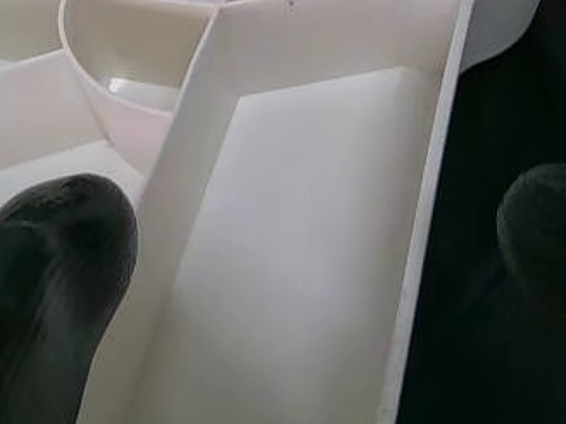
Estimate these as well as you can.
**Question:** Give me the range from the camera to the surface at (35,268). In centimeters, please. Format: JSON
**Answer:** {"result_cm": 7.0}

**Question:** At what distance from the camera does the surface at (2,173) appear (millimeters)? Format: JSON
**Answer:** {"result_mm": 189}

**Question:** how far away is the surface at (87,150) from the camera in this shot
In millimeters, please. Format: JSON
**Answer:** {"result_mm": 190}

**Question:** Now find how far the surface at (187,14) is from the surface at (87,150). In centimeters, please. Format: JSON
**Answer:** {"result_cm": 4.7}

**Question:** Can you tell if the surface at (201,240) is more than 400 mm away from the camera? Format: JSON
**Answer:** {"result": false}

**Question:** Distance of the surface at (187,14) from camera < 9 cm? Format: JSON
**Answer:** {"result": false}

